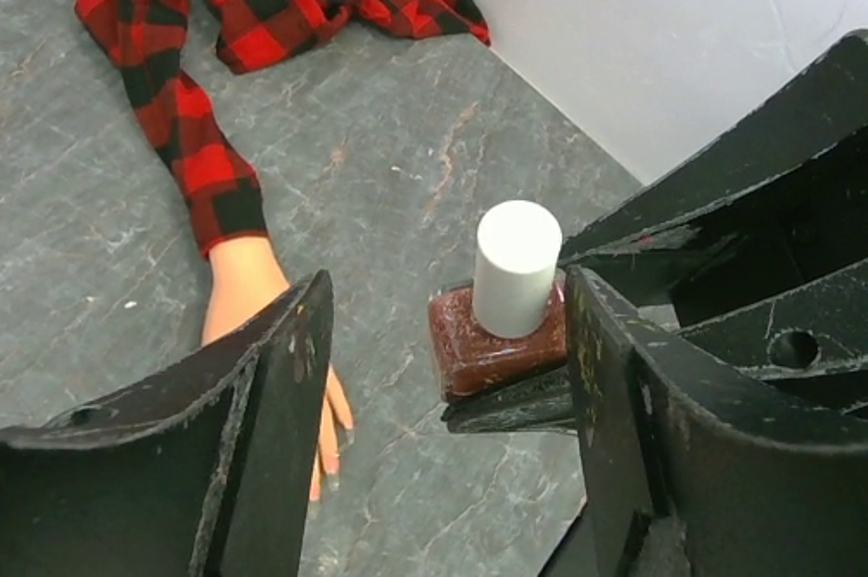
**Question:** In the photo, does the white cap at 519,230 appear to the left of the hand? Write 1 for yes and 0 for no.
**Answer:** 0

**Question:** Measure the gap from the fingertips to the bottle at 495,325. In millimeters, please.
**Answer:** 14 millimeters

